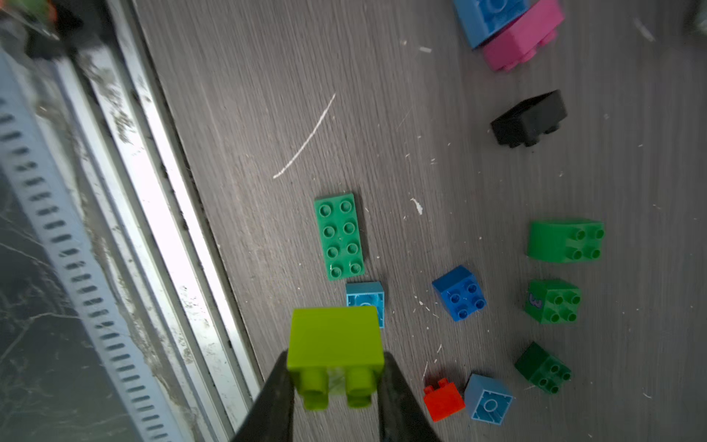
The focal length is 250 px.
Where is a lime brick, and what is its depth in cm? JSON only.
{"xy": [334, 336], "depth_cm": 7.9}
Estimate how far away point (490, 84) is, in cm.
19.6
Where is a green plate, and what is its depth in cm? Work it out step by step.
Position in the image: (339, 236)
Endpoints: (333, 196), (347, 277)
Size in the image = √((347 − 333)² + (277 − 196)²) = 82 px
True size ≈ 6.3 cm
Distance = focal length × true size ÷ size in the image = 250 × 6.3 ÷ 82 = 19.2 cm
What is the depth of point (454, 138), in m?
0.203
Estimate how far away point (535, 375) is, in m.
0.234
